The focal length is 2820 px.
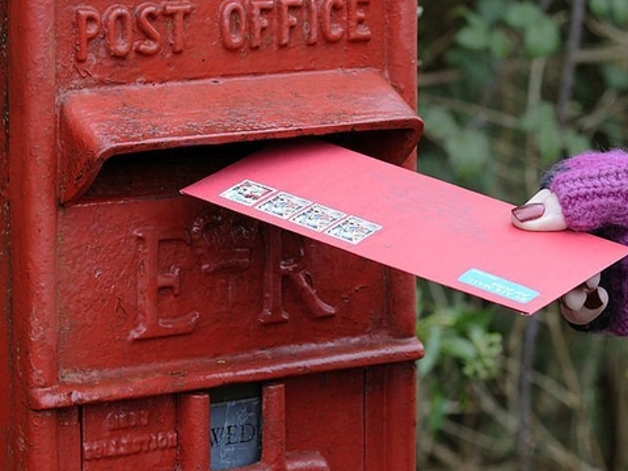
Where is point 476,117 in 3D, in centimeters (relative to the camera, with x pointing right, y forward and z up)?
(43, 748, 31)

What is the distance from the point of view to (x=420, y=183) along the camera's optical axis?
3.43 meters

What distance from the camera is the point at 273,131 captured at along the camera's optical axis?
131 inches

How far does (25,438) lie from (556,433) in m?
6.42

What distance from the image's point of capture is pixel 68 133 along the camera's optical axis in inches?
127

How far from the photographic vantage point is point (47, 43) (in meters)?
3.22

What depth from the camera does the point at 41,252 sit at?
3.27 metres

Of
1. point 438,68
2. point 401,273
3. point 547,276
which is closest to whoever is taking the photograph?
point 547,276

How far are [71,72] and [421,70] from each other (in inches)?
187

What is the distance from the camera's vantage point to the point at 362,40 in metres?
3.68

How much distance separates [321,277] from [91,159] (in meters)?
0.61

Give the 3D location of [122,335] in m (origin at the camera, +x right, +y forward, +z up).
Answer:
(-0.23, 3.41, -0.12)

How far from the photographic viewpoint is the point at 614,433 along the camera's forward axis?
936 centimetres

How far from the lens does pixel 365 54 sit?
3690 millimetres

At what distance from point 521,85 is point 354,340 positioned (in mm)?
4675

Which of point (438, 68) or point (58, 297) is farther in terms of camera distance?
point (438, 68)

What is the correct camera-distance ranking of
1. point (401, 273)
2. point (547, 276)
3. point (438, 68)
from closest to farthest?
point (547, 276) < point (401, 273) < point (438, 68)

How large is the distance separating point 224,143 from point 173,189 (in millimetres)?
134

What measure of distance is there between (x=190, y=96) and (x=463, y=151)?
12.3 ft

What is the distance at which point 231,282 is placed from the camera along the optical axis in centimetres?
356

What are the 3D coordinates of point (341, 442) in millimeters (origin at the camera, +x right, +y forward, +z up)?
(37, 3797, -279)

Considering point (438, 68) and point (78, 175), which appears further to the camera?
point (438, 68)
